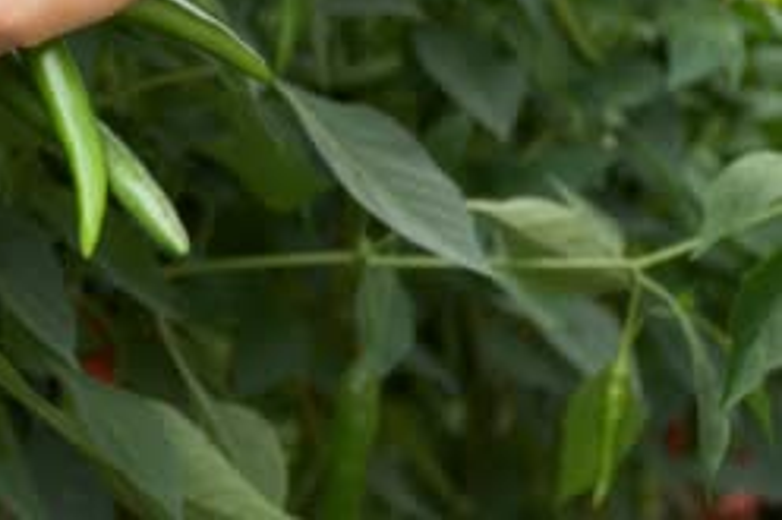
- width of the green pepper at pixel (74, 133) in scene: 1.4 cm
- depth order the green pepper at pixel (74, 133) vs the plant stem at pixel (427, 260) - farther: The plant stem
